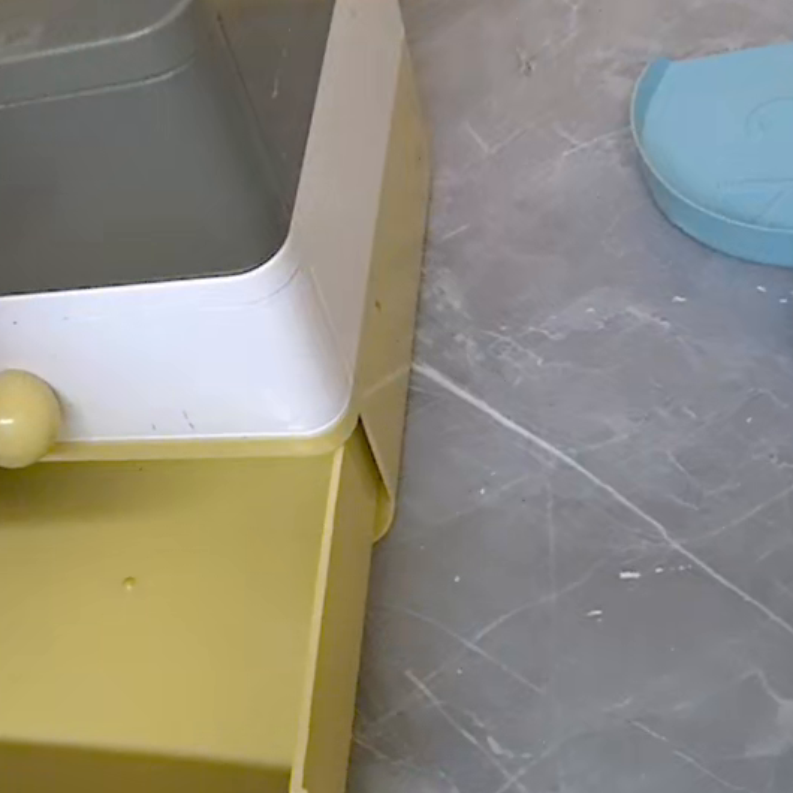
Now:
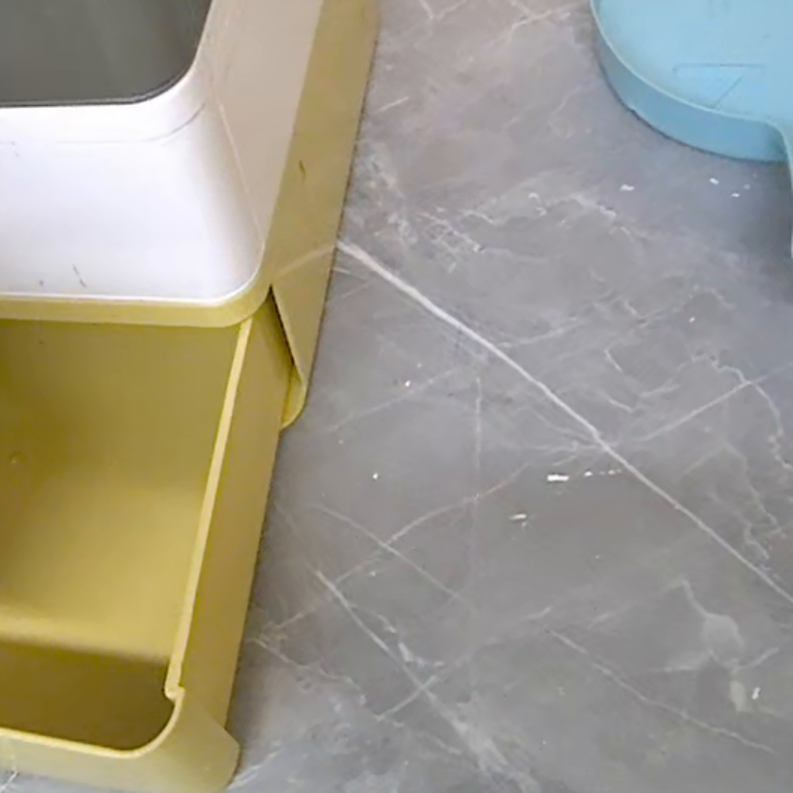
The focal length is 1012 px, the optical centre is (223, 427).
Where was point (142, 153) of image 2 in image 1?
[245, 313]
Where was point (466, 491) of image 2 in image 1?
[544, 591]
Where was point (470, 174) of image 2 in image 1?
[530, 294]
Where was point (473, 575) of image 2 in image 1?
[555, 671]
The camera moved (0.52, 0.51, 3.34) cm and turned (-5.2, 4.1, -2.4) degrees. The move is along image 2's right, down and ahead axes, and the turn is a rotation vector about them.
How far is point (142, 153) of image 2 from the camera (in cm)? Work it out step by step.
In image 1: (245, 313)
Lens distortion: small, but non-square pixels can throw off triangulation
Depth ~ 23.8 cm
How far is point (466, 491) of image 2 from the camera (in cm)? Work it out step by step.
In image 1: (544, 591)
Lens distortion: small, but non-square pixels can throw off triangulation
Depth ~ 32.4 cm
